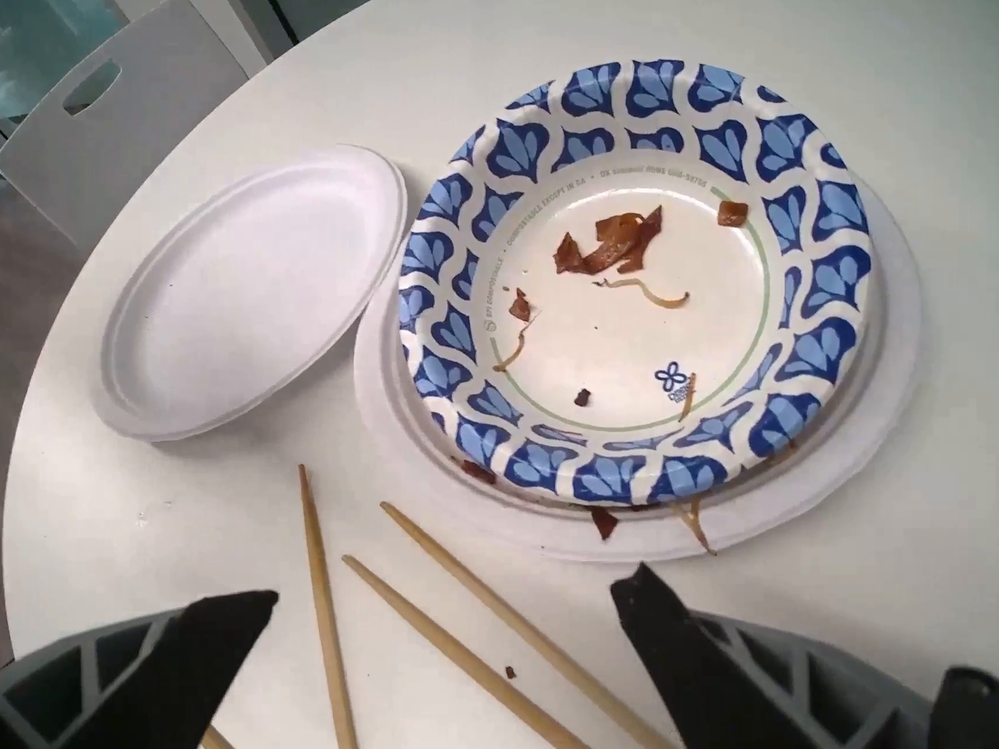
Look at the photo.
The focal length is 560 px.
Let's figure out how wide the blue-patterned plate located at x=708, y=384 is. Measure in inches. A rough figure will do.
Around 7 inches, I'd say.

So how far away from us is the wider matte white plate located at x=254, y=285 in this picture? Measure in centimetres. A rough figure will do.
Roughly 39 centimetres from the viewpoint.

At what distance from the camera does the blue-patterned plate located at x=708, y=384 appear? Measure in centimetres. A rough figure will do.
22 centimetres, roughly.

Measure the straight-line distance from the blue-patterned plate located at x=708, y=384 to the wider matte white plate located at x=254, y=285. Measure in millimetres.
It comes to 304 millimetres.

